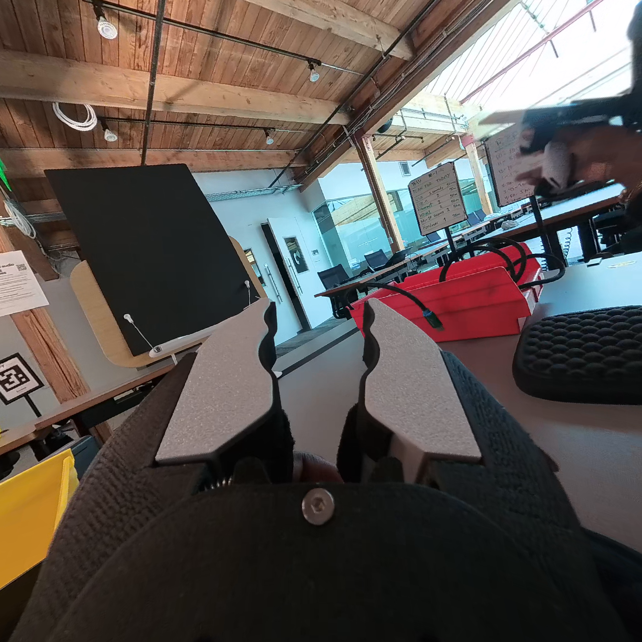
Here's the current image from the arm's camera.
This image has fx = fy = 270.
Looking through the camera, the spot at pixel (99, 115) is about 2975mm away.
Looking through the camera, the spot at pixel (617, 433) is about 184mm away.
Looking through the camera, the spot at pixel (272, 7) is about 2285mm away.
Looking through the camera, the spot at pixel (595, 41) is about 4000mm away.
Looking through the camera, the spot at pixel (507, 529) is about 50mm away.
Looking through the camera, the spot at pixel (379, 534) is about 46mm away.
